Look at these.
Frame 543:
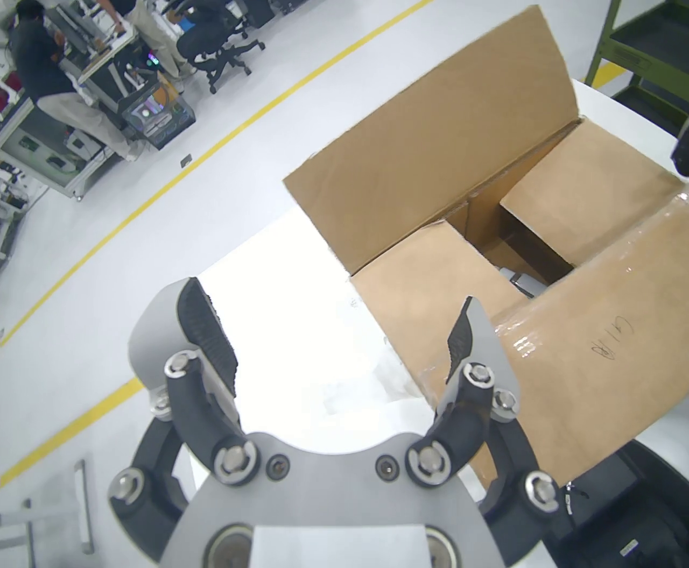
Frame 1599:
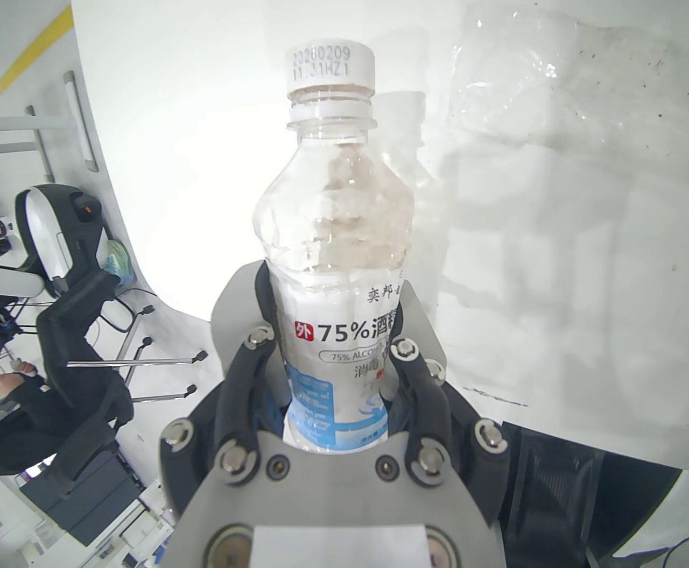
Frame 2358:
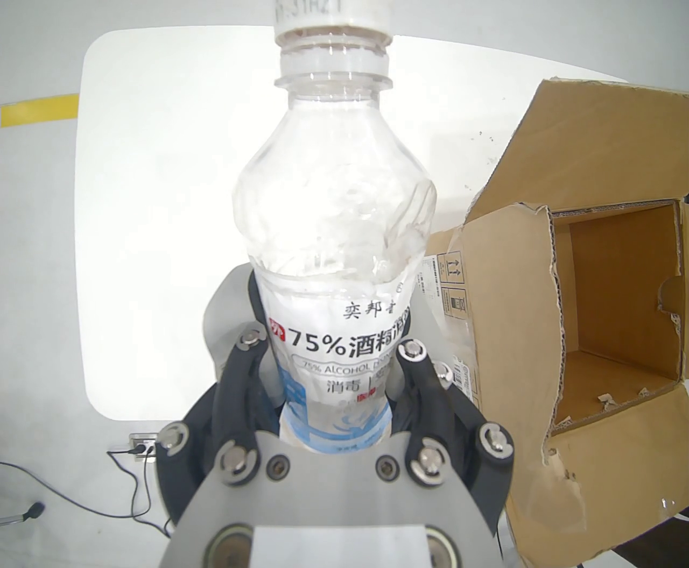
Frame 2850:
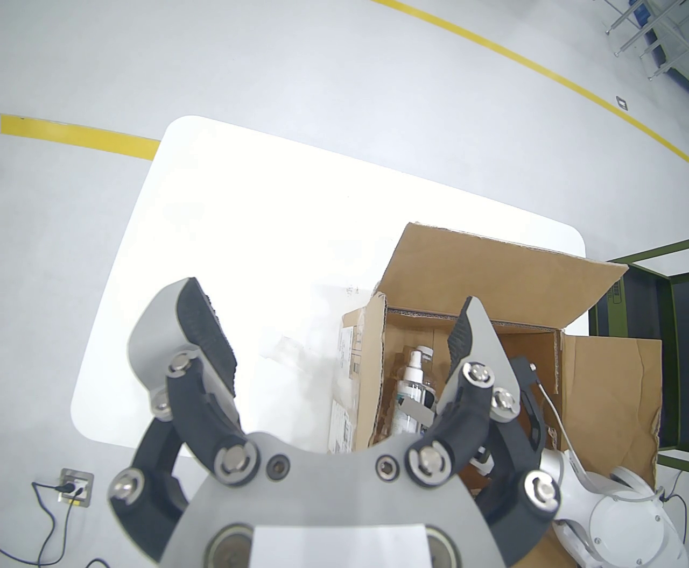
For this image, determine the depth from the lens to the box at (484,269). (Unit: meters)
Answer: 0.27m
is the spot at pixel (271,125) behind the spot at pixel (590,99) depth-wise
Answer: nope
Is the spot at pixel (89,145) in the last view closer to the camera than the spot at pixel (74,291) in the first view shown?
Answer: yep
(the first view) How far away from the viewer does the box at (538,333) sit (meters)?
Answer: 0.20m
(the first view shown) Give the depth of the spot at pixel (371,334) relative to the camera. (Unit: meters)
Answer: 0.42m
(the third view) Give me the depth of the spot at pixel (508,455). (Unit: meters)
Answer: 0.07m
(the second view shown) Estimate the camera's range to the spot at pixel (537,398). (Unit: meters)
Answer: 0.14m
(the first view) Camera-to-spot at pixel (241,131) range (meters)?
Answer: 1.95m
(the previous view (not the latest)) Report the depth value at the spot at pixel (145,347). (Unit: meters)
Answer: 0.37m
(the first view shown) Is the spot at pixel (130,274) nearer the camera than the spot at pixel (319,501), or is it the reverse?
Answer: the spot at pixel (319,501)
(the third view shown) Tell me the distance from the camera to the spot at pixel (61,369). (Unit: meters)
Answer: 0.90m
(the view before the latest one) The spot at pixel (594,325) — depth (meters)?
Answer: 0.40m
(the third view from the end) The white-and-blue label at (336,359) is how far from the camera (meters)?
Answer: 0.10m
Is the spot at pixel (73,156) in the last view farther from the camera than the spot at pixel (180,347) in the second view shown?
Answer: nope
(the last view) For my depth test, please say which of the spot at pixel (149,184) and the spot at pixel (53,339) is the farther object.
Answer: the spot at pixel (53,339)
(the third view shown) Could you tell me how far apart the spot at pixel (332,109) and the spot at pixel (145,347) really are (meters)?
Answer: 0.43m
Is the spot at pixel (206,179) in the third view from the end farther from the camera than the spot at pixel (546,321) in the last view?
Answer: nope
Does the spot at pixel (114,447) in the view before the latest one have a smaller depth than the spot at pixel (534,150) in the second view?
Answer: nope
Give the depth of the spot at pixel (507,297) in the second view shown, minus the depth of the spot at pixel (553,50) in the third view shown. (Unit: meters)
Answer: -0.41m
